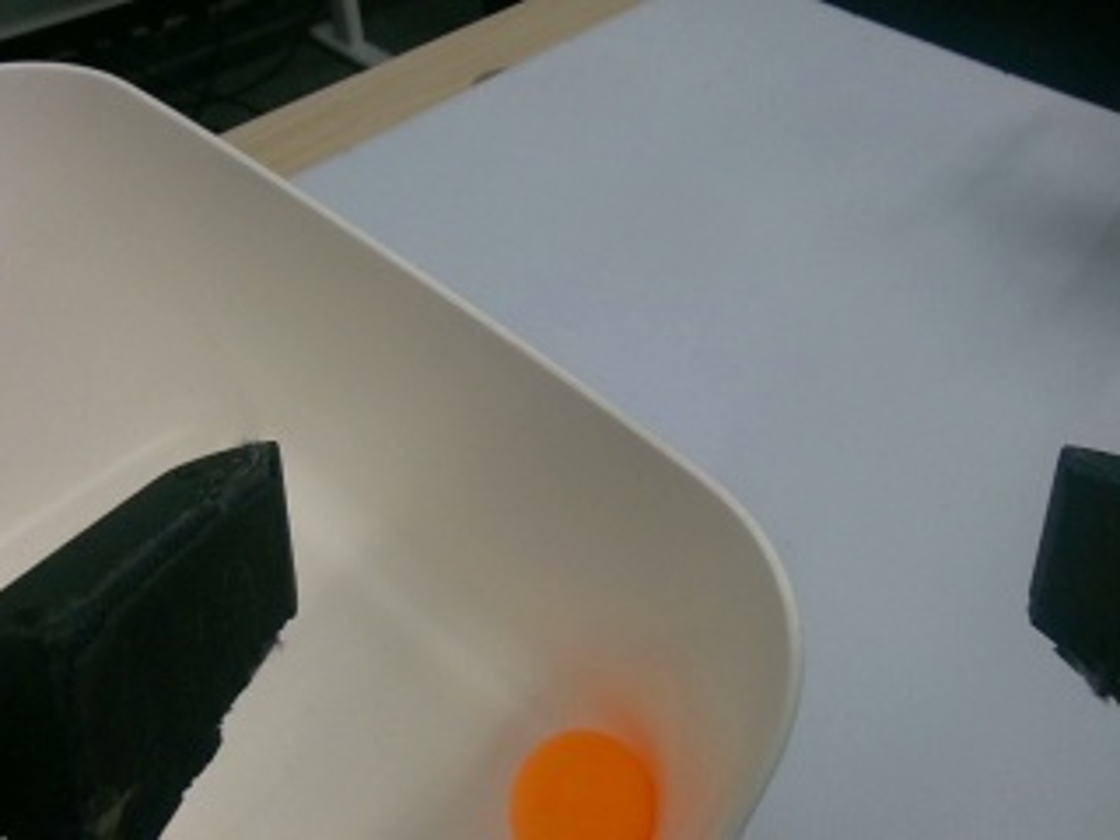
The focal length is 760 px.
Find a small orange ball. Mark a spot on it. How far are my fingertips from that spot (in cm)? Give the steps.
Where the fingertips would meet: at (660, 470), depth ≈ 11.4 cm
Small orange ball: at (582, 785), depth ≈ 21.7 cm
Forward = object depth - fingertip depth = 21.7 - 11.4 = 10.3 cm
Right of the fingertips ≈ -1.3 cm
Down from the fingertips ≈ 9.7 cm
Distance = √(forward² + right² + down²) = √(10.3² + (-1.3)² + 9.7²) = 14.2 cm
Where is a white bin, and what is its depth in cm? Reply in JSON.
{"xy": [547, 593], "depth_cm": 21.4}
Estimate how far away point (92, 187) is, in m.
0.23
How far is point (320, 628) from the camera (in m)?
0.26
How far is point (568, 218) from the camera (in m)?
0.43
